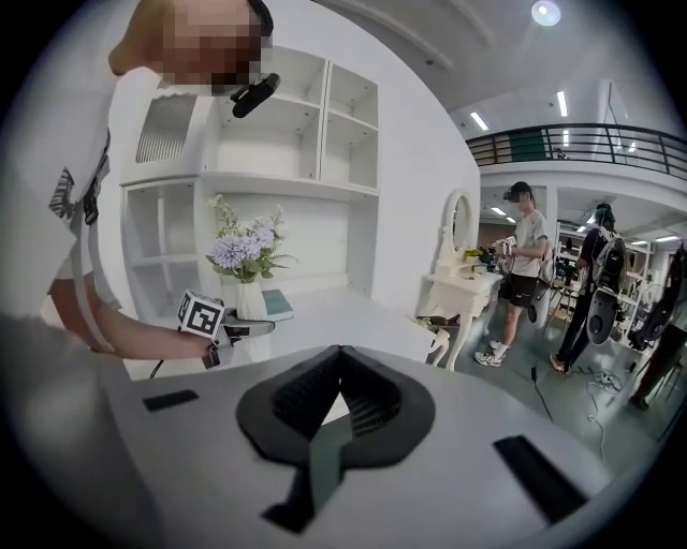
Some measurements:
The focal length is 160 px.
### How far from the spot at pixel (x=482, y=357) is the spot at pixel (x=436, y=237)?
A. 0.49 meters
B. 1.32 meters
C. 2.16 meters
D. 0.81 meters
B

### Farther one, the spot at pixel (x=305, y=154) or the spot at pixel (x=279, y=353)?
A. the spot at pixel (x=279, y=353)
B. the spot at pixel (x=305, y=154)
B

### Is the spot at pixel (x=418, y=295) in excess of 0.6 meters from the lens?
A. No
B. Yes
B

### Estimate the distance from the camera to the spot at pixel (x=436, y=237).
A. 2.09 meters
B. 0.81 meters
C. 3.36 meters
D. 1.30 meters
D

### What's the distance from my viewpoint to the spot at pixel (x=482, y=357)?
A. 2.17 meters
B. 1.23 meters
B

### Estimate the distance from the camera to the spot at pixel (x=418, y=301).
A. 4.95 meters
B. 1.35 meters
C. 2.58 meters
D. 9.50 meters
B

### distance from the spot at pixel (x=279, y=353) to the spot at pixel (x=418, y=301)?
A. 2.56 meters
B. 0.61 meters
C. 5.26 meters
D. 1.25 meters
D

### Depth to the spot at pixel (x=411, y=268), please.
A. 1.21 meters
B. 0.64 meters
A

